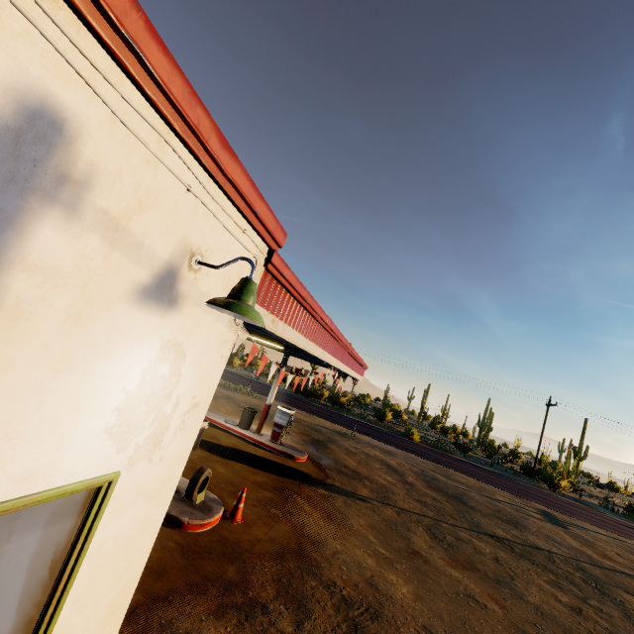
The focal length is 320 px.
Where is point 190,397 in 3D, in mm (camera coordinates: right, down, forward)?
(-1168, 747, 2932)

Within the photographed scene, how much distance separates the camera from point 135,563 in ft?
9.43

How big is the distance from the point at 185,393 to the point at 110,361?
3.06ft

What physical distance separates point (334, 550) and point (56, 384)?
7.77 meters

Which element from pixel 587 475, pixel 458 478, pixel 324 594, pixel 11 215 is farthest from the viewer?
pixel 587 475

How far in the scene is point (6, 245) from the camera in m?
1.37

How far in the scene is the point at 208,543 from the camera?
19.7 feet

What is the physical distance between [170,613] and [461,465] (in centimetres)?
2564

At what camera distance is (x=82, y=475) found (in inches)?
81.6

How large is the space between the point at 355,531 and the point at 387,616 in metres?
3.02

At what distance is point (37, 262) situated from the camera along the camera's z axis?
1.49 m

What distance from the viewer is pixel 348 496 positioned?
1104 centimetres

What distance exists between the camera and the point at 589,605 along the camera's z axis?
29.1ft

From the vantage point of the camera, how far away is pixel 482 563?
9.40m

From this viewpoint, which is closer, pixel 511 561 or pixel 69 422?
pixel 69 422

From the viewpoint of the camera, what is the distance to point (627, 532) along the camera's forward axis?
20406 mm

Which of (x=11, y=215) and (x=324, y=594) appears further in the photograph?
(x=324, y=594)

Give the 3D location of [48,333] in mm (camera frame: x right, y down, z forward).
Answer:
(-1380, 84, 1627)

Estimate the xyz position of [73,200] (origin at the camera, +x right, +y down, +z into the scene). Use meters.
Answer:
(-1.20, -0.57, 1.56)

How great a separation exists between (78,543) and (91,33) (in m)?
3.03

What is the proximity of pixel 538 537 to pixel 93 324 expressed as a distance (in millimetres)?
18163

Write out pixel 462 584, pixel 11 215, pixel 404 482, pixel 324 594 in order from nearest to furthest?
1. pixel 11 215
2. pixel 324 594
3. pixel 462 584
4. pixel 404 482

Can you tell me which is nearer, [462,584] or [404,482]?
[462,584]
